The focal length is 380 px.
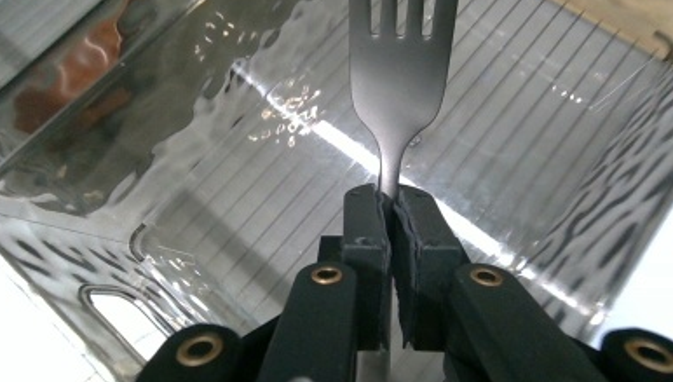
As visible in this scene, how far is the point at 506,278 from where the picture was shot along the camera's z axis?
69 millimetres

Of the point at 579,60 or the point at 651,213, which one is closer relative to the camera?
the point at 651,213

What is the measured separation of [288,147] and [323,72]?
4.5 centimetres

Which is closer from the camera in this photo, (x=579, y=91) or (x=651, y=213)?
(x=651, y=213)

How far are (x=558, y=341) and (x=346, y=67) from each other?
0.564 feet

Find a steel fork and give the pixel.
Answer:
[400, 70]

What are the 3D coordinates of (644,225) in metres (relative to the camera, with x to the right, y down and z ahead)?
(0.082, 0.009, 0.099)

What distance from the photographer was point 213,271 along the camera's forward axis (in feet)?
0.581

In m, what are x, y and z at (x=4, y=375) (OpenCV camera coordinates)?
(-0.148, 0.083, 0.173)

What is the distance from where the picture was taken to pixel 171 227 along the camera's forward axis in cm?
18.4

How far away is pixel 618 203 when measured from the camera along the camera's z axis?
12.5cm

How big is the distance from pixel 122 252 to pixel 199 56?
95mm

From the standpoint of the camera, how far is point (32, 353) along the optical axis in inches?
6.90

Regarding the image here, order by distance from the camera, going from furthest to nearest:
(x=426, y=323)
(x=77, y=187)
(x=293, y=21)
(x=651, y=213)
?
1. (x=293, y=21)
2. (x=77, y=187)
3. (x=651, y=213)
4. (x=426, y=323)

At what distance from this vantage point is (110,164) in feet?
0.465

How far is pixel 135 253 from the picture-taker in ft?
0.596

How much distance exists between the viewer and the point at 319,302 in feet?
0.208

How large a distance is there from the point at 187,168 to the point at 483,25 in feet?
0.563
